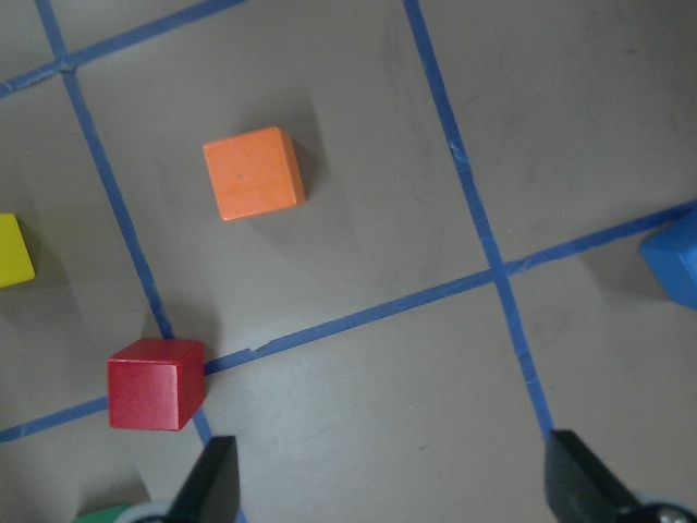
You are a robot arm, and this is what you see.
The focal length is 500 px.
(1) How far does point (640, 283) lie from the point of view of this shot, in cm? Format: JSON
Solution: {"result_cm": 36.2}
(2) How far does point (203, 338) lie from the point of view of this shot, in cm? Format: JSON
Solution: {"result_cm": 37.8}
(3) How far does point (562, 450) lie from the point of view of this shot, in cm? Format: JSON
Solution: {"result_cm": 13.2}
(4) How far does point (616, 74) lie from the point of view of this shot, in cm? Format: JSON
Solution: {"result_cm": 34.5}
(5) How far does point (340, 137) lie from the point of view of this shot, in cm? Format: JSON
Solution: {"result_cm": 35.6}
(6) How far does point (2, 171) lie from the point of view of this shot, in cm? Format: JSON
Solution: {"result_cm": 36.7}
